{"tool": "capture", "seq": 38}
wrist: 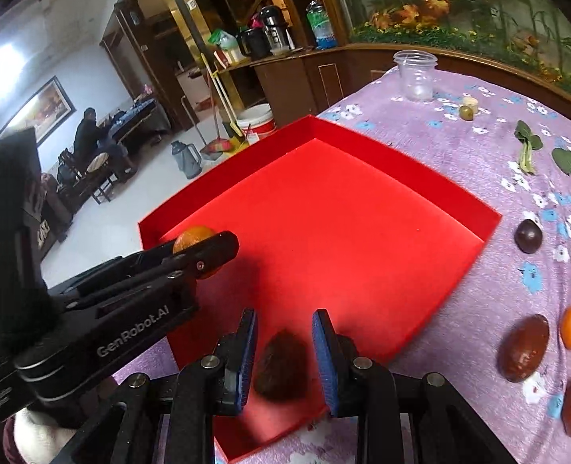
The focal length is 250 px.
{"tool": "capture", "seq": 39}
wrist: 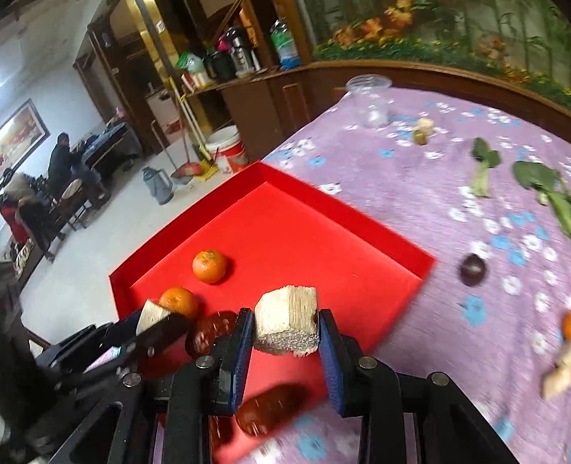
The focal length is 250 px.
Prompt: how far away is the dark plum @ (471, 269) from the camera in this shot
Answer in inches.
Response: The distance between the lens and the dark plum @ (471, 269) is 6.3 inches.

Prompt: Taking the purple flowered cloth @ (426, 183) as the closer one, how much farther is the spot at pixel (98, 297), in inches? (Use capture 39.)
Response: How much farther the spot at pixel (98, 297) is than the purple flowered cloth @ (426, 183) from the camera: 46.6 inches.

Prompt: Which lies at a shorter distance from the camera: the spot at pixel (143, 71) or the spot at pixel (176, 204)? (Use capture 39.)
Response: Weighing the spot at pixel (143, 71) against the spot at pixel (176, 204) for camera distance, the nearer is the spot at pixel (176, 204).

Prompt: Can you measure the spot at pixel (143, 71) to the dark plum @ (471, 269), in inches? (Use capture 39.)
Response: A straight line from the spot at pixel (143, 71) to the dark plum @ (471, 269) would be 185.9 inches long.

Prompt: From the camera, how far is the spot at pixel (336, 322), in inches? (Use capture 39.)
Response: Seen from the camera, the spot at pixel (336, 322) lies at a depth of 7.1 inches.

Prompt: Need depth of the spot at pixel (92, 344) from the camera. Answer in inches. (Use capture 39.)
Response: The distance between the camera and the spot at pixel (92, 344) comes out to 5.2 inches.

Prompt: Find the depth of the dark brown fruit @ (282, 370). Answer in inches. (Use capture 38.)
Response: The distance from the camera to the dark brown fruit @ (282, 370) is 5.4 inches.

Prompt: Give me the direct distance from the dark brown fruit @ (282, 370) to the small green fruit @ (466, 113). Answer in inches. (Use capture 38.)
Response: Going straight from the dark brown fruit @ (282, 370) to the small green fruit @ (466, 113) covers 16.0 inches.

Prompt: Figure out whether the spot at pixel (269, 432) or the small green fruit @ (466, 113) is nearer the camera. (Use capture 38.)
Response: Between the small green fruit @ (466, 113) and the spot at pixel (269, 432), the one closer to the camera is the spot at pixel (269, 432).

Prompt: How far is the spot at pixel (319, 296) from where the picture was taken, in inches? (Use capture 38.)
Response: Looking through the camera, the spot at pixel (319, 296) is about 6.5 inches away.

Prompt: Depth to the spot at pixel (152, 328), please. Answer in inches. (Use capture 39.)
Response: The spot at pixel (152, 328) appears at a camera distance of 5.3 inches.

